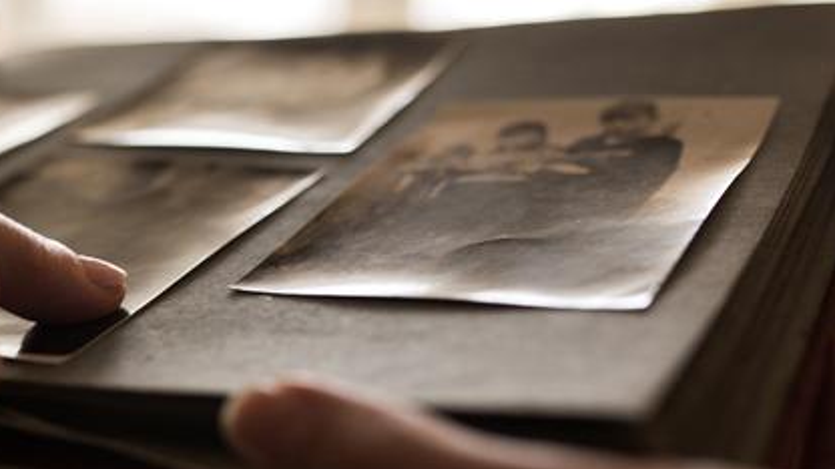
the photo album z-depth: 39.6 cm
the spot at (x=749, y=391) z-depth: 33.1 cm
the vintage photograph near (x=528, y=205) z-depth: 39.7 cm
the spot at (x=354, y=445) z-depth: 29.7 cm
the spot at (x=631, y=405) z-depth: 30.3 cm
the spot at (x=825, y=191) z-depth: 39.9 cm
